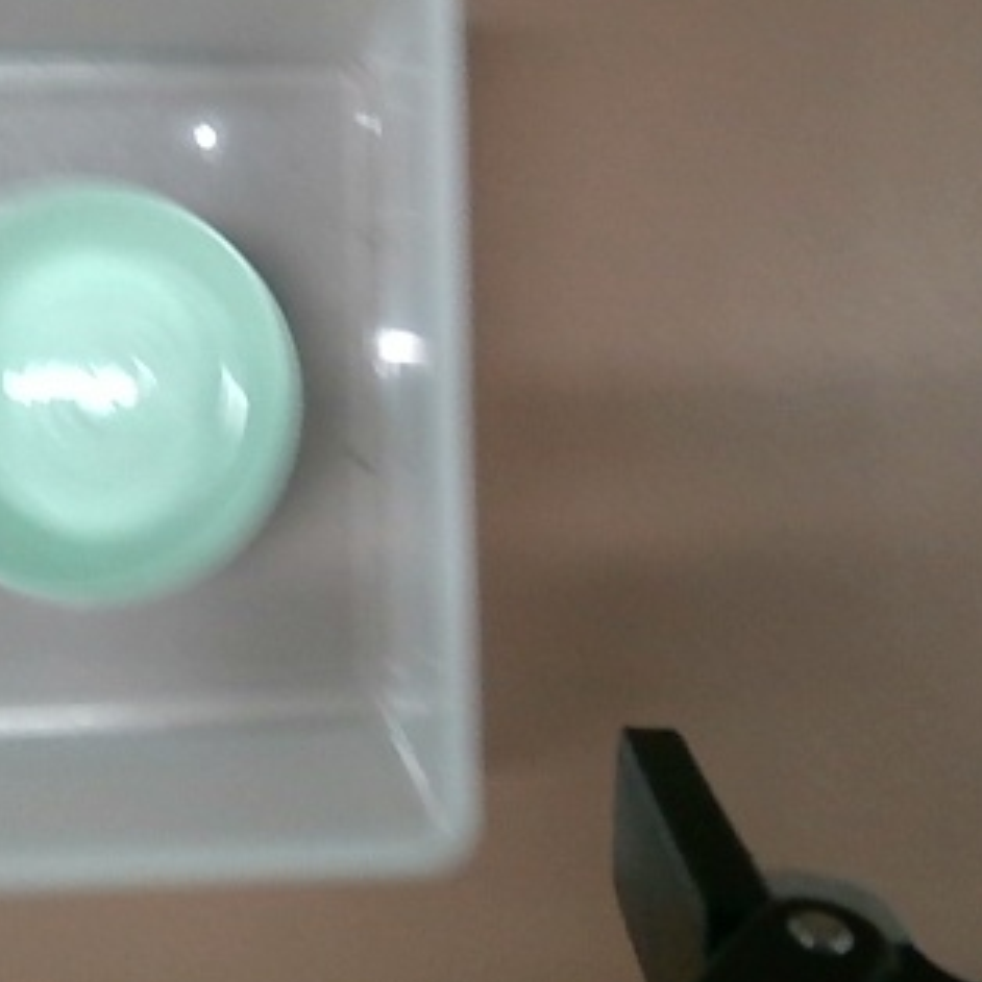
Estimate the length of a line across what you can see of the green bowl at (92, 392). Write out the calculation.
Physical size ~ 12.6 cm
Opposite edges: (95, 186), (95, 602)
Size in the image = 602 - 186 = 416 px
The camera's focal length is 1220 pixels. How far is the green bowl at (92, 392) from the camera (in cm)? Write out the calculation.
Distance = focal length * physical size / size in the image = 1220 * 12.6 / 416 = 37.0 cm
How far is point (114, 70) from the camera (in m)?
0.397
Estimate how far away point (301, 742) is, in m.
0.381
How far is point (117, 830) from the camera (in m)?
0.316
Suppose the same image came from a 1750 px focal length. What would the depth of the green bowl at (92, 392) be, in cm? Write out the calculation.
Distance = focal length * physical size / size in the image = 1750 * 12.6 / 416 = 53.0 cm
